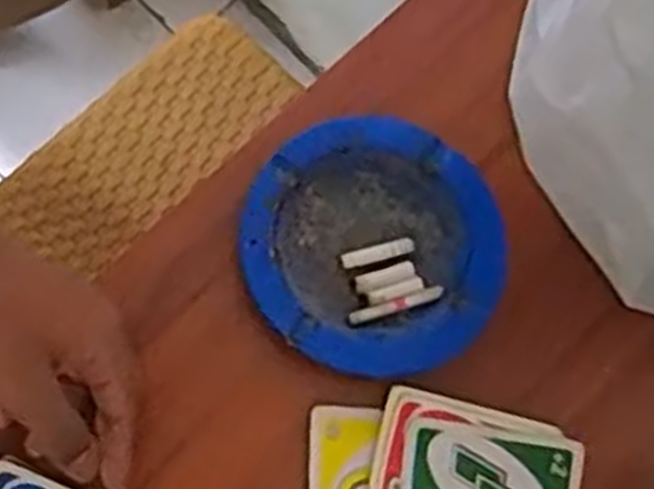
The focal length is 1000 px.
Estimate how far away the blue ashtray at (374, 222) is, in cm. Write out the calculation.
Edge pixels: (236, 248), (508, 248)
Physical size ≈ 13.9 cm
Size in the image = 508 - 236 = 272 px
Distance = focal length · physical size / size in the image = 1000 · 13.9 / 272 = 51.1 cm
